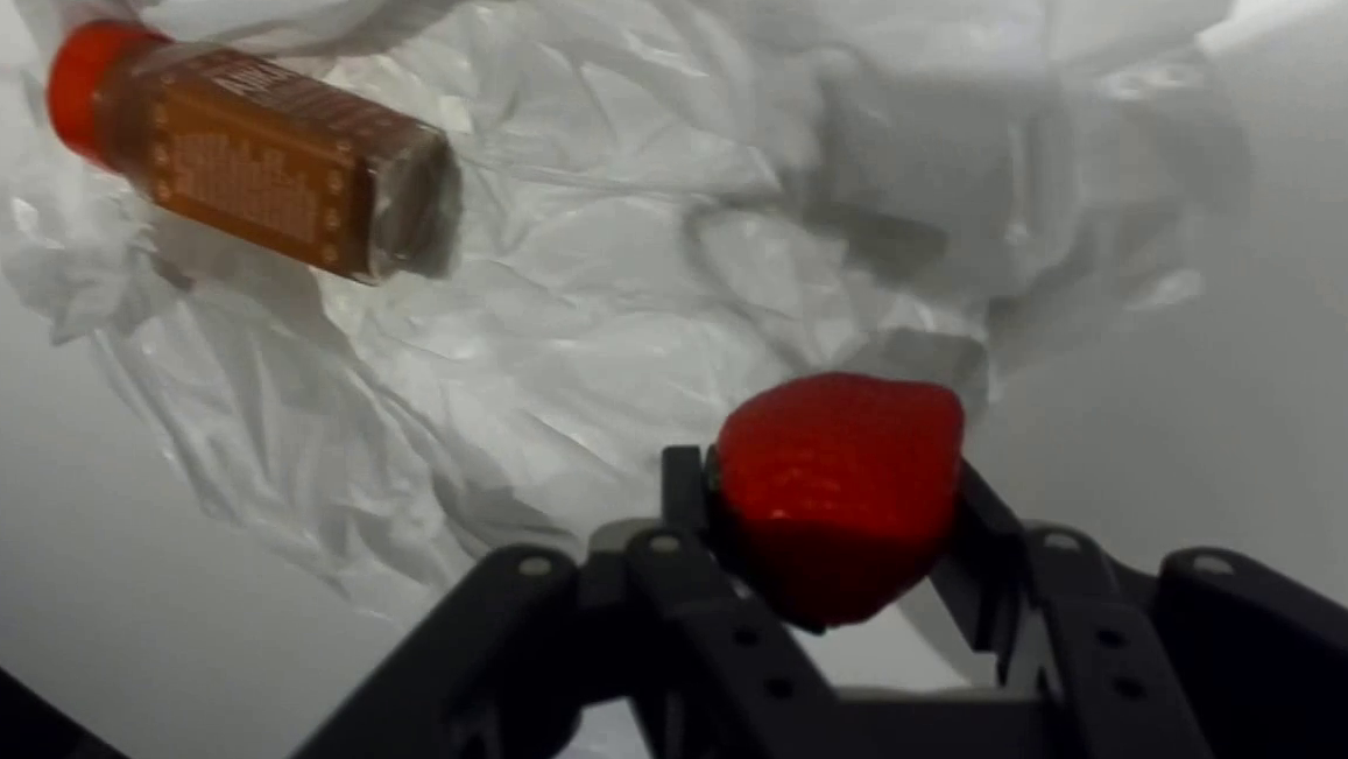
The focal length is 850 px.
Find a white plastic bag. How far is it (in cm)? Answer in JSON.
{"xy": [858, 164], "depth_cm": 19.7}
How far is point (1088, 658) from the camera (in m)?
0.09
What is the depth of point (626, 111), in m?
0.24
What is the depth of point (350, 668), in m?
0.44
